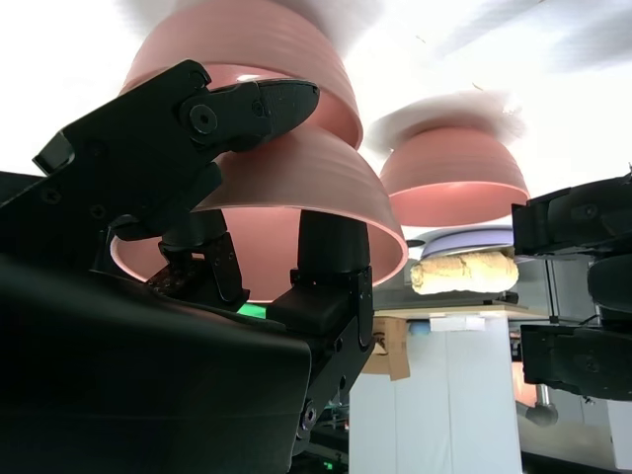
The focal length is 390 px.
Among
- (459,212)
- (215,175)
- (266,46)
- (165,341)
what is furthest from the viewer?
(459,212)

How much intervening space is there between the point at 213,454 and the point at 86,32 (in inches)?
8.83

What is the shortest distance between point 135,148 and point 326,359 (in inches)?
3.03

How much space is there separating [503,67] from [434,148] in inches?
2.57

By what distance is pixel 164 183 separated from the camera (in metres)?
0.09

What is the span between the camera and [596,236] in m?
0.14

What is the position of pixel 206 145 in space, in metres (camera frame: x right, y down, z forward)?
(-0.027, -0.023, 0.095)

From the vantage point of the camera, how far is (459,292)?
180.0 cm

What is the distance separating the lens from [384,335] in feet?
6.34

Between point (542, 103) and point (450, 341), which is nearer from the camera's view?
point (542, 103)

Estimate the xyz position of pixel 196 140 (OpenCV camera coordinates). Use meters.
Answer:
(-0.029, -0.024, 0.093)

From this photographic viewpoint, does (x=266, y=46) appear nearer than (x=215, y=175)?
No

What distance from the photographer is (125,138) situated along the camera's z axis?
0.09 metres

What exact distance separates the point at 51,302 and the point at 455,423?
2.24m

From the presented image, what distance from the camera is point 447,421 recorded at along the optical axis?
198.7cm

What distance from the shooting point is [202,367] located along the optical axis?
2.98 inches

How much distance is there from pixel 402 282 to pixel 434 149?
5.500ft

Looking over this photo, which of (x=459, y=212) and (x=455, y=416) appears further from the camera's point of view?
(x=455, y=416)

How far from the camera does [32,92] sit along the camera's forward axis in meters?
0.26

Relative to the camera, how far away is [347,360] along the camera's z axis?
12.9 cm

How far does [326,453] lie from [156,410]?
556.0cm

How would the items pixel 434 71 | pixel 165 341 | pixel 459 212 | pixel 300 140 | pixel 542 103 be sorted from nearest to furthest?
pixel 165 341 < pixel 300 140 < pixel 434 71 < pixel 542 103 < pixel 459 212

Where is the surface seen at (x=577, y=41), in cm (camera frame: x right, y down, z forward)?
(14.2, -10.9, 21.1)
